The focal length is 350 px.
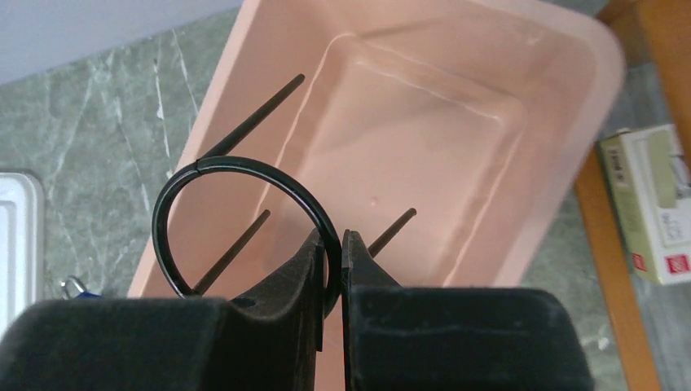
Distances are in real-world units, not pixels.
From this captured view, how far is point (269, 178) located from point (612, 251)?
292 mm

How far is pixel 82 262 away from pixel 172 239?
28.2cm

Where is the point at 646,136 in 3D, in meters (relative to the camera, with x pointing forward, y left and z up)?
(0.248, -0.209, 0.041)

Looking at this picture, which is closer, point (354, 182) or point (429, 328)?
point (429, 328)

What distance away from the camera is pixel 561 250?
30.9 cm

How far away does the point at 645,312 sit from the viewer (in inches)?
11.13

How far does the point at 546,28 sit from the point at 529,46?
0.022 metres

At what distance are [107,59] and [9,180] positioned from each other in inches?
7.92

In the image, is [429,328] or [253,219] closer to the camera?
[429,328]

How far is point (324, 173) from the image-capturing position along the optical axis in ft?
1.166

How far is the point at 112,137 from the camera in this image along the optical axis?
1.377 feet

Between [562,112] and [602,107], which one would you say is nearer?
[602,107]

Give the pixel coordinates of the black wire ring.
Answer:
[300,187]

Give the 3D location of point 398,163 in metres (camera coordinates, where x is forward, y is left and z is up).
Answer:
(0.339, -0.044, 0.029)

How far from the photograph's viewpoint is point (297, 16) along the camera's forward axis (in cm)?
25.8

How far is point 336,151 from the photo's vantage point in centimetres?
35.3

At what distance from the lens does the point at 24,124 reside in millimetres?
451

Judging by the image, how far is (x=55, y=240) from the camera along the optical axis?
0.441m
